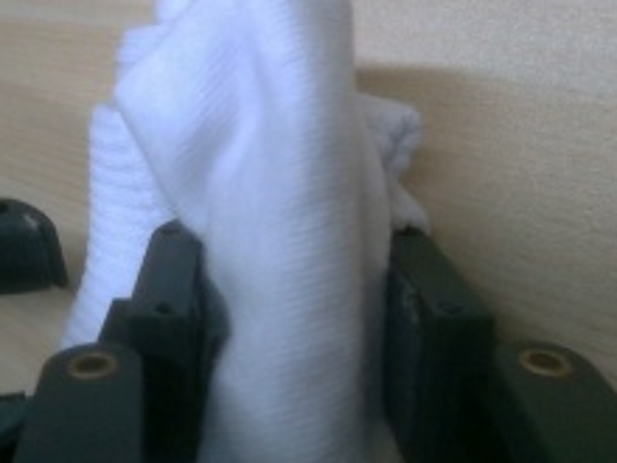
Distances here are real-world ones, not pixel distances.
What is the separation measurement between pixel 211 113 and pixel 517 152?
0.167 feet

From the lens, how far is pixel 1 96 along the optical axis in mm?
171

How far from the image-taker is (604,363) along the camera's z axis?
97mm

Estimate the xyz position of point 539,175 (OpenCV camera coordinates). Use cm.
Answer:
(3.6, -0.9, 10.2)

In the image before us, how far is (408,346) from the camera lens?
7.6 centimetres

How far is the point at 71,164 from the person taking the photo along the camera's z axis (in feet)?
0.508

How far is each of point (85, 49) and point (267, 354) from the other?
114mm

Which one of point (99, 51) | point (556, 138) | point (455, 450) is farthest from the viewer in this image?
point (99, 51)

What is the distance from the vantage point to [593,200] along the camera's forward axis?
9.9 cm

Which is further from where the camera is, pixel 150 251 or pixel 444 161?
pixel 444 161

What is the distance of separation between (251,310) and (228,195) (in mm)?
17

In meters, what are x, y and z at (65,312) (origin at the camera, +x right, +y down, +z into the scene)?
(-0.064, 0.021, 0.154)

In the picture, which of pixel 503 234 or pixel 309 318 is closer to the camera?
pixel 309 318

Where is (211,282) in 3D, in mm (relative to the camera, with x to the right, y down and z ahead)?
(-14, 7, 85)

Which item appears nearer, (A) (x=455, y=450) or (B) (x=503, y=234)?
(A) (x=455, y=450)

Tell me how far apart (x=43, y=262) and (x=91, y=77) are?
0.178 feet

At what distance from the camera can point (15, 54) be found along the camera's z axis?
16.8cm

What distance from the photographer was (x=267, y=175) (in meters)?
0.078

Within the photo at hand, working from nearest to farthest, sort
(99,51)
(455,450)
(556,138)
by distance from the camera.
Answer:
(455,450)
(556,138)
(99,51)

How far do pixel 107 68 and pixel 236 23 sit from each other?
80 millimetres

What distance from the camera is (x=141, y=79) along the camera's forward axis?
8.7 cm

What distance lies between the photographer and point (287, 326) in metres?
0.075
